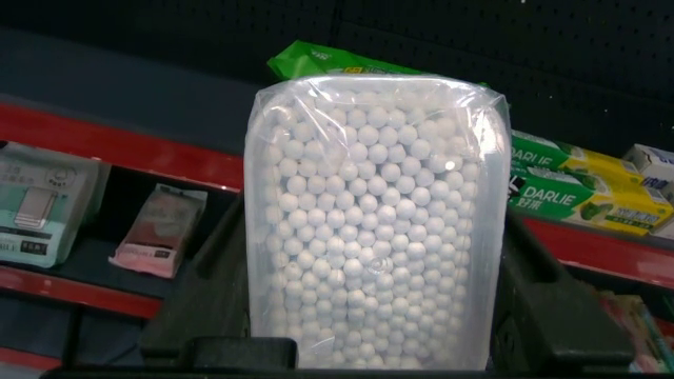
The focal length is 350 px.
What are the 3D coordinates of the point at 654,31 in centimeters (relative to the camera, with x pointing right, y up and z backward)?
(46.0, 22.8, -50.8)

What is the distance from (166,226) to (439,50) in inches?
24.08

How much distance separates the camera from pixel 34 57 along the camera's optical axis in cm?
41.2

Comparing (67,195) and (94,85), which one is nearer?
(94,85)

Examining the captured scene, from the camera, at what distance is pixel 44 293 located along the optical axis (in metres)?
0.654

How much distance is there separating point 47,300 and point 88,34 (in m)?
0.742

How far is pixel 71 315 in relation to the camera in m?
0.906

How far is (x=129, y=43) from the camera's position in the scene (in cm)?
56.7

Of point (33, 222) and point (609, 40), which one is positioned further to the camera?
point (33, 222)

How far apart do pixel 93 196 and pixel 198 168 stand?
0.500 meters

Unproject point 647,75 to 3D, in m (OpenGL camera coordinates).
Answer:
(0.484, 0.176, -0.545)

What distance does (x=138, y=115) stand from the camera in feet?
1.212

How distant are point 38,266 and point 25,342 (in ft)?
1.282

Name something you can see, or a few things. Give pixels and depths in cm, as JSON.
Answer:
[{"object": "green-and-yellow boxes", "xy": [590, 184], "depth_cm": 36.8}, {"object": "green wipes pack", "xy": [315, 58], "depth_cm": 31.3}]

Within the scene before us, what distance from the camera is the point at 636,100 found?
569 mm

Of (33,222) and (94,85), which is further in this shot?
(33,222)

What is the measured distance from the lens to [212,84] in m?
0.439

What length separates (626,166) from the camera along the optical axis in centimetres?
41.6
